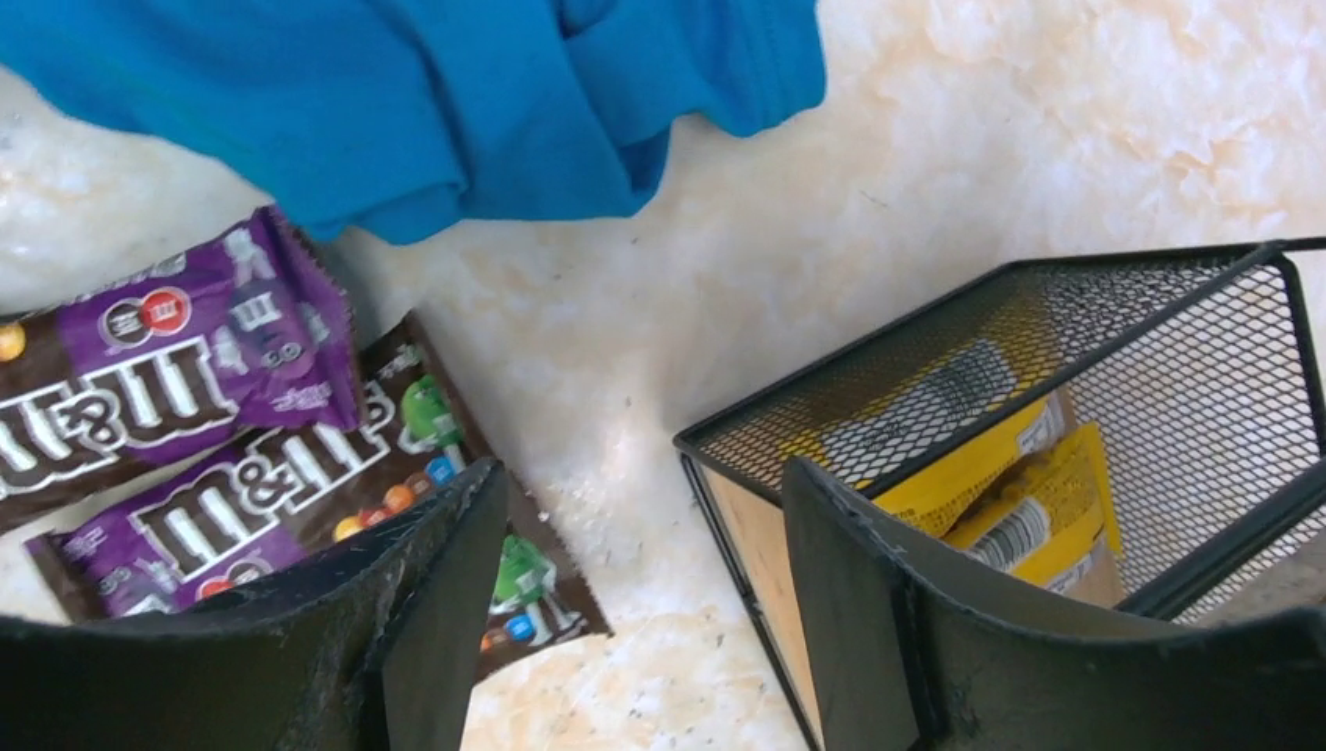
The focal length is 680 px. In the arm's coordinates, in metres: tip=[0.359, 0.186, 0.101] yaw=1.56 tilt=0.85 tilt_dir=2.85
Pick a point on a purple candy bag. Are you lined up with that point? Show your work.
Purple candy bag: pixel (196, 352)
Spot straight below the gripper: (574, 426)
Offset right in the image ~ -0.100 m
Offset up in the image ~ 0.026 m
Image right, in the arm's axes = (cos(yaw), sin(yaw)) = (cos(1.56), sin(1.56)) = (0.011, 1.000)
Image up, in the arm's axes = (-sin(yaw), cos(yaw)) = (-1.000, 0.011)
Move = offset right * image right + offset up * image up = -0.100 * (0.011, 1.000) + 0.026 * (-1.000, 0.011) = (-0.027, -0.100) m
New position = tip + move = (0.359, 0.186) + (-0.027, -0.100) = (0.332, 0.086) m
Length of the move = sqrt((-0.027)**2 + (-0.100)**2) = 0.104 m
Lined up (within 0.02 m)? 0.104 >= 0.02, so no
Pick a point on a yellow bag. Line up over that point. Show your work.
Yellow bag: pixel (1034, 528)
Spot straight below the gripper: (574, 426)
Offset right in the image ~ 0.153 m
Offset up in the image ~ -0.035 m
Image right, in the arm's axes = (cos(yaw), sin(yaw)) = (cos(1.56), sin(1.56)) = (0.011, 1.000)
Image up, in the arm's axes = (-sin(yaw), cos(yaw)) = (-1.000, 0.011)
Move = offset right * image right + offset up * image up = 0.153 * (0.011, 1.000) + (-0.035) * (-1.000, 0.011) = (0.037, 0.153) m
New position = tip + move = (0.359, 0.186) + (0.037, 0.153) = (0.396, 0.339) m
Length of the move = sqrt(0.037**2 + 0.153**2) = 0.157 m
Already lined up (within 0.02 m)? 0.157 >= 0.02, so no
